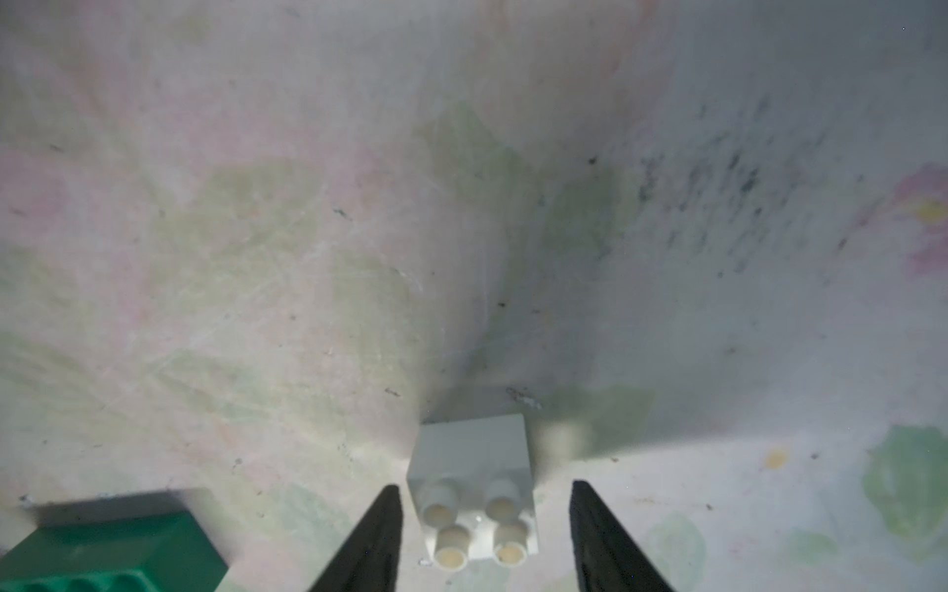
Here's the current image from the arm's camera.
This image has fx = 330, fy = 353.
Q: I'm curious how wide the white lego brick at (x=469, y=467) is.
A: 3.1 cm
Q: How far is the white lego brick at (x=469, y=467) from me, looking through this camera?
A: 8.6 cm
